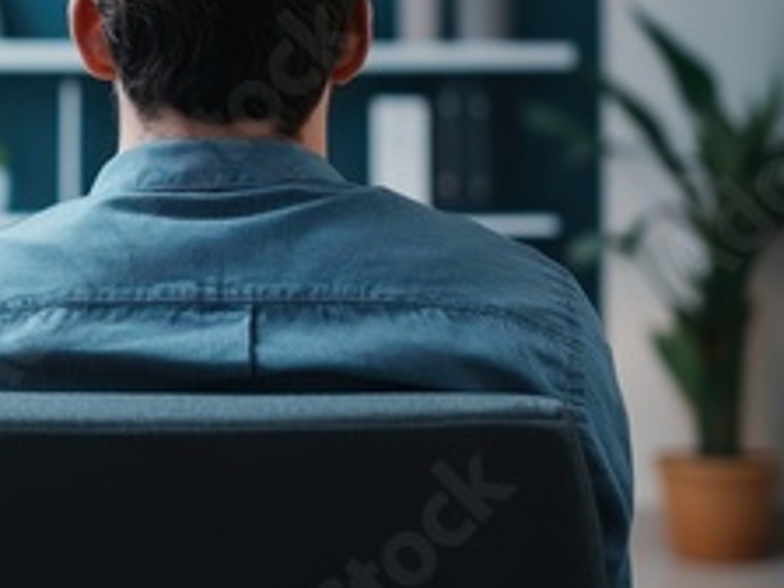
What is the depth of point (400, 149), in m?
4.824
